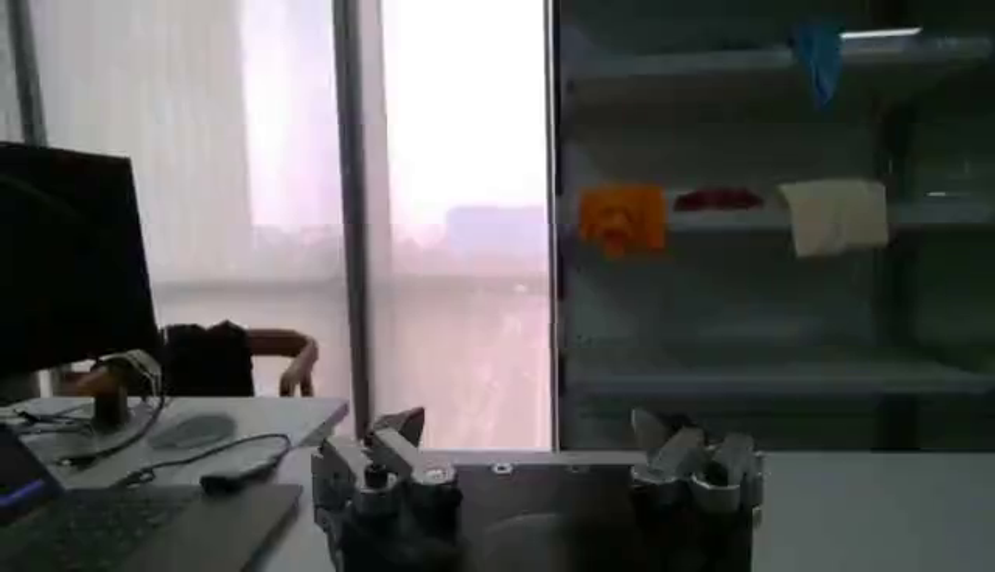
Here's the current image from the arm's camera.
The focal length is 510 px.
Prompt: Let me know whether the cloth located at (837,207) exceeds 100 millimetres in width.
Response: Yes.

